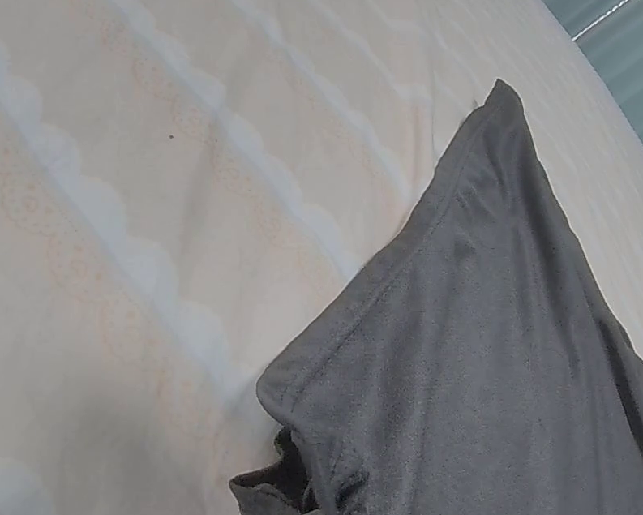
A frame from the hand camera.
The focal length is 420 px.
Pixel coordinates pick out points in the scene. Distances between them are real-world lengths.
The straight-line distance between the spot at [339, 180] and the spot at [371, 465] is 0.136 m.
The range from the camera to the spot at [114, 199] is 0.144 m.
The actual distance between the spot at [589, 197] and the spot at [410, 39] is close to 0.282 m.
For the spot at [589, 197] versus the spot at [410, 39], closer to the camera is the spot at [410, 39].
Relative to the camera, the spot at [552, 369] sits at a depth of 0.241 m.
The z-distance from the camera to the spot at [339, 180] is 0.214 m.
